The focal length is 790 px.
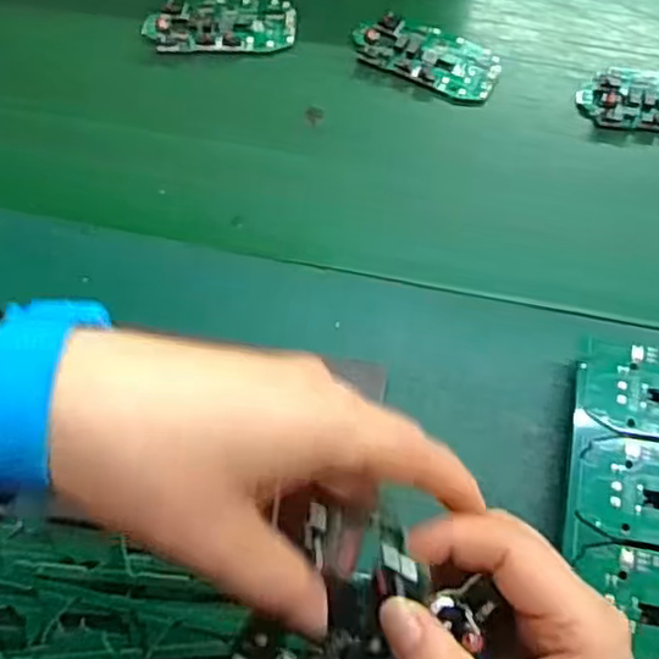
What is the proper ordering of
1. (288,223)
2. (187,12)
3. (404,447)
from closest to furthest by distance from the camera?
(404,447) → (288,223) → (187,12)

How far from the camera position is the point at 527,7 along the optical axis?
1.725 ft

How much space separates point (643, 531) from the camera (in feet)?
1.172

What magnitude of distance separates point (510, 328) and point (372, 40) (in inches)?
8.60

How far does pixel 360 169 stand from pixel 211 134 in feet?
0.327

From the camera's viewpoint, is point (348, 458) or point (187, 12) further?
point (187, 12)

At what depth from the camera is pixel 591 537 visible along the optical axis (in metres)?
0.360

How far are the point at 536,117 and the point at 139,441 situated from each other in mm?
370

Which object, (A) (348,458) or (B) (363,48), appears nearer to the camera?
(A) (348,458)

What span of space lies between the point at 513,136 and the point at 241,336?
0.696ft

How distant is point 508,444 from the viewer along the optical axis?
405mm

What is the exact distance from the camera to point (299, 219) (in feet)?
1.549

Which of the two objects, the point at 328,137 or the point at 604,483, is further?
the point at 328,137

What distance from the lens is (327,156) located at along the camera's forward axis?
0.487 meters

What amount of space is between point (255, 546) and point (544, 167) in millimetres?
335

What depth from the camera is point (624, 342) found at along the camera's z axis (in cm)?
38.9

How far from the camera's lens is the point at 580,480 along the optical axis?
1.210 ft

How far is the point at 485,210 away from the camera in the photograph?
478mm

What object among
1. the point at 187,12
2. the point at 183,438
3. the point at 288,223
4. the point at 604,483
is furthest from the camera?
the point at 187,12

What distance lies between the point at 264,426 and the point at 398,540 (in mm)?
74

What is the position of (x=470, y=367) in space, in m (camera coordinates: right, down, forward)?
(0.075, 0.019, 0.413)

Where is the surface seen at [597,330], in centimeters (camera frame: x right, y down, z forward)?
(13.8, 0.0, 39.6)

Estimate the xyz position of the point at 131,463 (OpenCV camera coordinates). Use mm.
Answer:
(-51, 34, 214)
